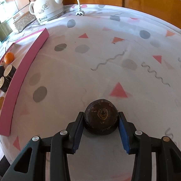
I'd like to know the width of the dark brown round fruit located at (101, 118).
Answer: Around 3.9 cm
